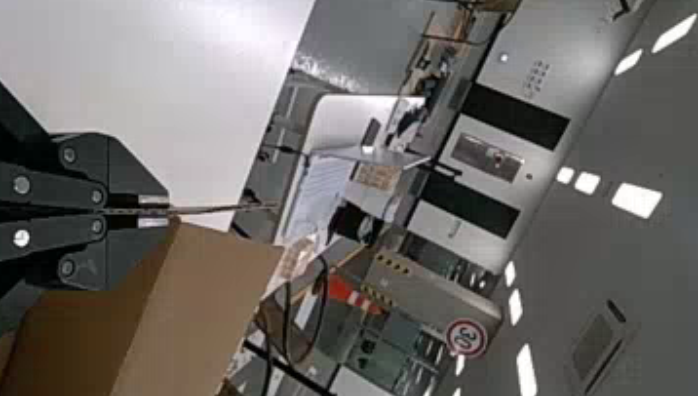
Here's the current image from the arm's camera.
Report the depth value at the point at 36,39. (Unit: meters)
0.250 m
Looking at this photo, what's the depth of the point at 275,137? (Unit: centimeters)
227.1 cm
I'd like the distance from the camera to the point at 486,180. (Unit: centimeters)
960.9 cm
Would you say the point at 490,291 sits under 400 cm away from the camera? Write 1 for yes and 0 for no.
0
